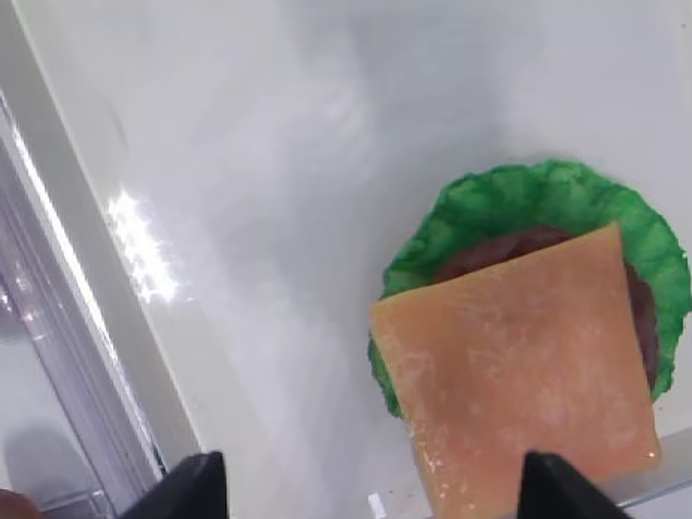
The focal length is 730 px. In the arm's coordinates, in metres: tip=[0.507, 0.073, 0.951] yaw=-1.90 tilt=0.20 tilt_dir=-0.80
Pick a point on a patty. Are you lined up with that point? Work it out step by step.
Patty: at (522, 242)
Going straight down, the gripper lands at: (328, 303)
Error right in the image ~ 0.063 m
Error up in the image ~ 0.027 m
Image right, in the arm's axes = (cos(yaw), sin(yaw)) = (cos(-1.90), sin(-1.90)) = (-0.323, -0.946)
Image up, in the arm's axes = (-sin(yaw), cos(yaw)) = (0.946, -0.323)
Move = error right * image right + error up * image up = 0.063 * (-0.323, -0.946) + 0.027 * (0.946, -0.323) = (0.005, -0.068) m
New position = tip + move = (0.507, 0.073) + (0.005, -0.068) = (0.512, 0.005) m
Distance to move = sqrt(0.005**2 + (-0.068)**2) = 0.068 m
Lined up (within 0.02 m)? 0.068 >= 0.02, so no
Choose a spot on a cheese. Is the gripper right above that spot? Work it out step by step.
Cheese: at (512, 360)
Going straight down, the gripper lands at: (328, 303)
Error right in the image ~ 0.059 m
Error up in the image ~ -0.012 m
Image right, in the arm's axes = (cos(yaw), sin(yaw)) = (cos(-1.90), sin(-1.90)) = (-0.323, -0.946)
Image up, in the arm's axes = (-sin(yaw), cos(yaw)) = (0.946, -0.323)
Move = error right * image right + error up * image up = 0.059 * (-0.323, -0.946) + (-0.012) * (0.946, -0.323) = (-0.030, -0.052) m
New position = tip + move = (0.507, 0.073) + (-0.030, -0.052) = (0.477, 0.021) m
Distance to move = sqrt((-0.030)**2 + (-0.052)**2) = 0.060 m
Lined up (within 0.02 m)? 0.060 >= 0.02, so no
